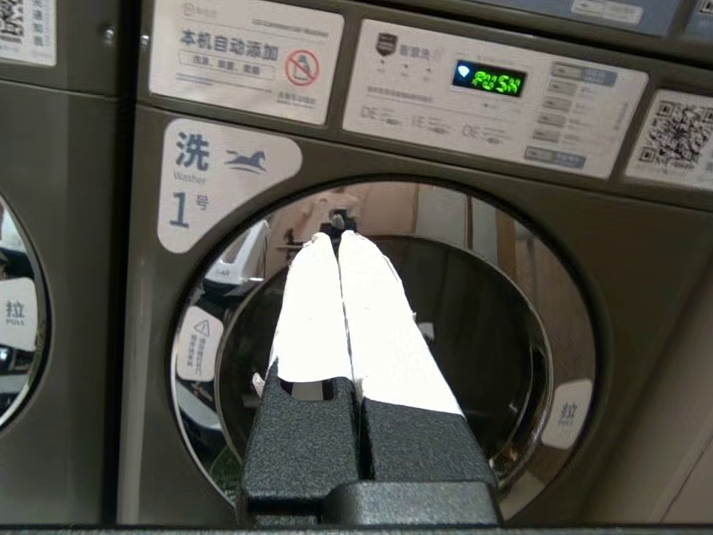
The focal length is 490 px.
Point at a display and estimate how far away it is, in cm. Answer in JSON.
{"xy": [481, 76], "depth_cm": 46.8}
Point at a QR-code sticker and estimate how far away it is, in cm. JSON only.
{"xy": [696, 125], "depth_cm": 48.8}
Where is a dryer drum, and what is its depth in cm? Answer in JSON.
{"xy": [497, 303], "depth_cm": 57.3}
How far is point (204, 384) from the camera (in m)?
0.614
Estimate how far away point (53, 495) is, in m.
0.737
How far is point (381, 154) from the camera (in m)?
0.501
